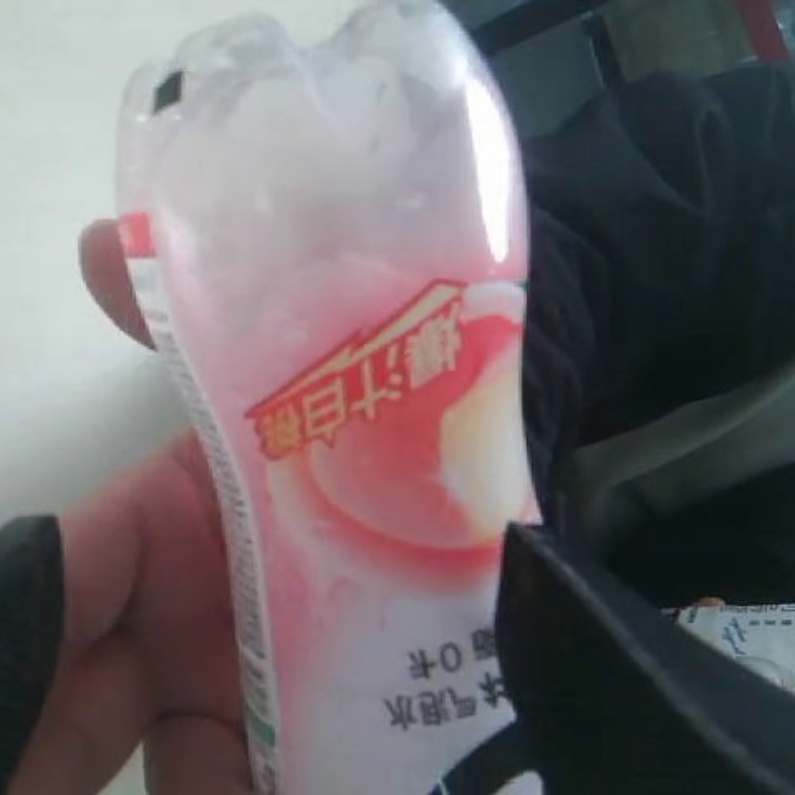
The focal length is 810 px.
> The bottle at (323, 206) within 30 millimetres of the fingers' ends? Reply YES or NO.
NO
